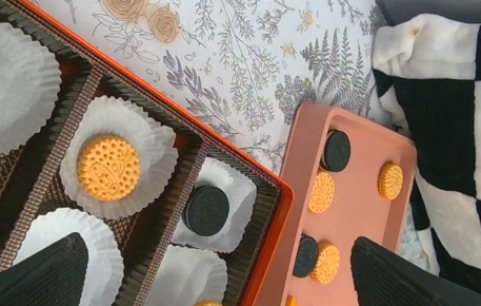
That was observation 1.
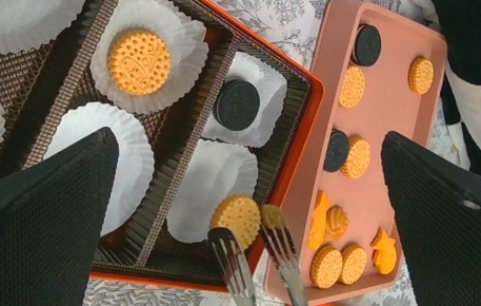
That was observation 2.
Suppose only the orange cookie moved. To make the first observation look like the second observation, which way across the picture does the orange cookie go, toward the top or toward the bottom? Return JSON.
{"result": "toward the top"}

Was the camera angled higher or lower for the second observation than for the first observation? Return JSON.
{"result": "lower"}

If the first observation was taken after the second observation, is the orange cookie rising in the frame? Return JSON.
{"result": "no"}

